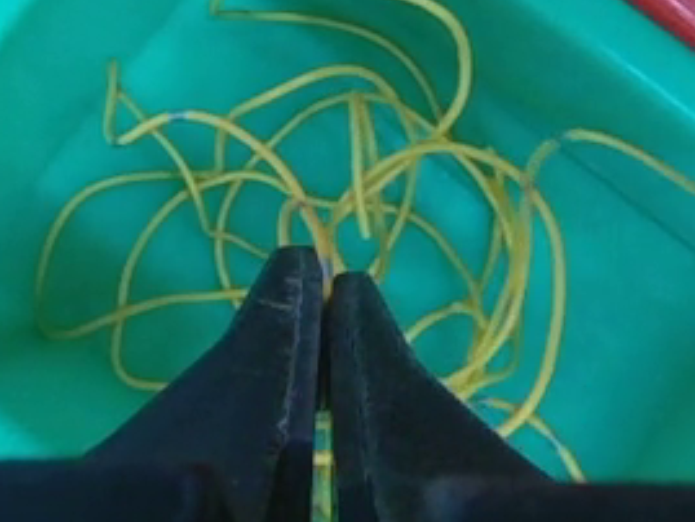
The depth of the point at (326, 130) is 0.247 m.
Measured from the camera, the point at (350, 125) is 0.246 m away.
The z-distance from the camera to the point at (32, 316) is 0.227 m.
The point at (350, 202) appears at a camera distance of 0.243 m.
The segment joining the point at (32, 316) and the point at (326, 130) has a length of 0.074 m.
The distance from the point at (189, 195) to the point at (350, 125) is 0.039 m.
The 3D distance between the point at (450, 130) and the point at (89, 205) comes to 0.081 m.
